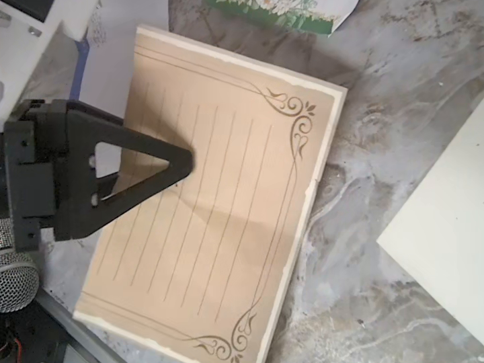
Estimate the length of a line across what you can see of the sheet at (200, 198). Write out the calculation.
Actual span ≈ 18.1 cm
Edges: (155, 348), (243, 57)
Span in pixels = √((243 − 155)² + (348 − 57)²) = 304 px
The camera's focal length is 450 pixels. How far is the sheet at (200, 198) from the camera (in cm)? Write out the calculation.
Depth = focal length × actual span / span in pixels = 450 × 18.1 / 304 = 26.8 cm
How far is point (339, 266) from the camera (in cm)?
27.0
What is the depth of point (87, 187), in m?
0.253
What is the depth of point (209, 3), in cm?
34.1
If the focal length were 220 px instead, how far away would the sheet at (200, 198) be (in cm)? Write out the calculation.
Depth = focal length × actual span / span in pixels = 220 × 18.1 / 304 = 13.1 cm
